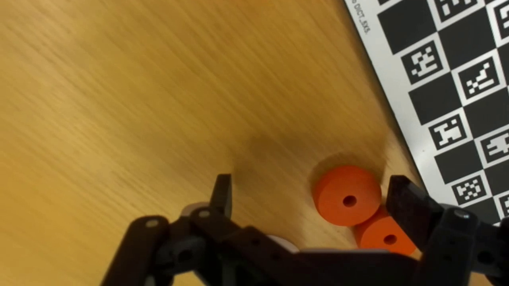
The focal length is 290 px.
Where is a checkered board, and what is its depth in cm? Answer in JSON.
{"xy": [435, 41], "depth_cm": 13.0}
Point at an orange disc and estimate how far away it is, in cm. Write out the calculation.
Pixel: (347, 192)
Endpoints: (316, 206), (379, 185)
Size in pixels = sqrt((379 - 316)**2 + (206 - 185)**2) = 66 px
True size ~ 3.6 cm
Distance = focal length * true size / size in pixels = 290 * 3.6 / 66 = 15.8 cm
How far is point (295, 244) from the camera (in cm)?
18.6
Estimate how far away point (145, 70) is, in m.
0.144
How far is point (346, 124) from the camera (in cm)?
15.4
